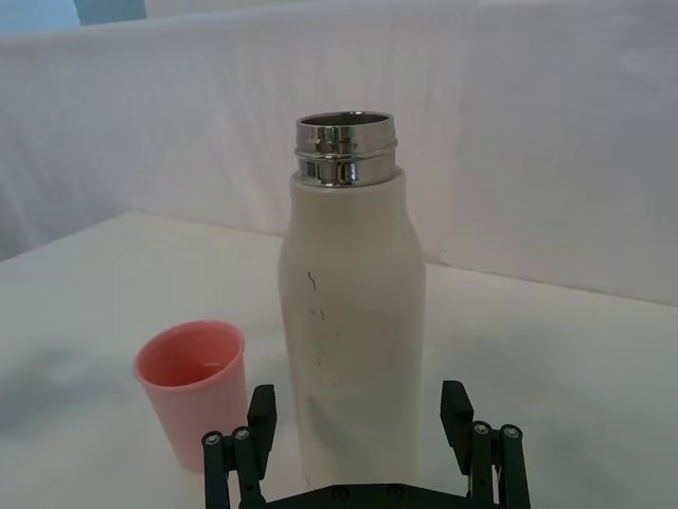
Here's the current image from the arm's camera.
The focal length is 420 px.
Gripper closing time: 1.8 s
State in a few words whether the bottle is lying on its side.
No, it's upright
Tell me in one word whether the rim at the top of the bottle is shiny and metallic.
Yes
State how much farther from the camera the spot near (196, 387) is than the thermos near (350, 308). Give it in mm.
69 millimetres
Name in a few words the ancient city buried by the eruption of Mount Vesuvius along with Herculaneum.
Pompeii
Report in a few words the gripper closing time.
1.8 s
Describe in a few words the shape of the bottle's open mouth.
Round
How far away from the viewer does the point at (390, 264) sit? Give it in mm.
169 millimetres
